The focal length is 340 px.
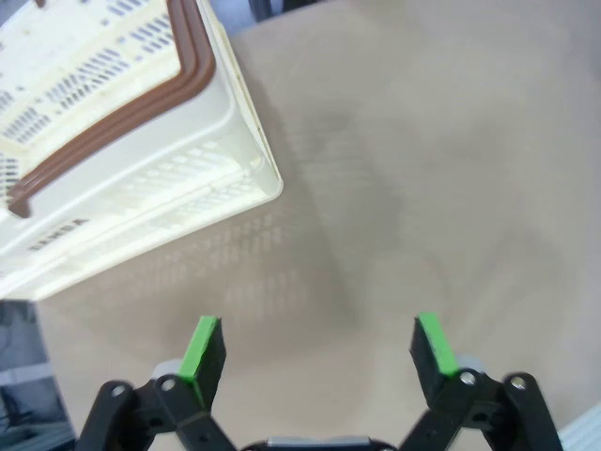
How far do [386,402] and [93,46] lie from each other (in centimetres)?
50.7

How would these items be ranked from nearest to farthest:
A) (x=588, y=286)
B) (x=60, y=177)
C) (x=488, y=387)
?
(x=488, y=387)
(x=60, y=177)
(x=588, y=286)

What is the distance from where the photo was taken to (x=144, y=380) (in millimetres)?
334

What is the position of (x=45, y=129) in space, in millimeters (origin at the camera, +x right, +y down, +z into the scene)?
(-378, -152, 392)

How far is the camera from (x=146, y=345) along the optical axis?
0.339 m

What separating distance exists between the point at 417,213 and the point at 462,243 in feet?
0.180

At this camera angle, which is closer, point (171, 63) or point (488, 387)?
point (488, 387)

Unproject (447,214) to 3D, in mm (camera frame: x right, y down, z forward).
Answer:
(146, -16, 316)

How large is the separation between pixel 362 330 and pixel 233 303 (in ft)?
0.423

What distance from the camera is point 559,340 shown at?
278 millimetres

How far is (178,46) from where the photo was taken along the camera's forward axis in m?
0.145

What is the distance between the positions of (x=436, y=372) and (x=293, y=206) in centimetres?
25.4

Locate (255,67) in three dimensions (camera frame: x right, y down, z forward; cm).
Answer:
(-5.2, -19.4, 37.0)

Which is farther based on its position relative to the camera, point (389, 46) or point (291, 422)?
point (389, 46)

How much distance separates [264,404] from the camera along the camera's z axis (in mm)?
313

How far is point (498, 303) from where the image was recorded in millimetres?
296

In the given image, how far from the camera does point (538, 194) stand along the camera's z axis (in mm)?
304

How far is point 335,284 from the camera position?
322 millimetres

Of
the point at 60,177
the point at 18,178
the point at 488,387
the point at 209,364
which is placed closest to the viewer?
the point at 488,387

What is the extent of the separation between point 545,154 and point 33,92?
2.066ft

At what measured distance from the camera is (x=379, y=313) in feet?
1.024

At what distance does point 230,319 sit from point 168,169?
0.585 ft
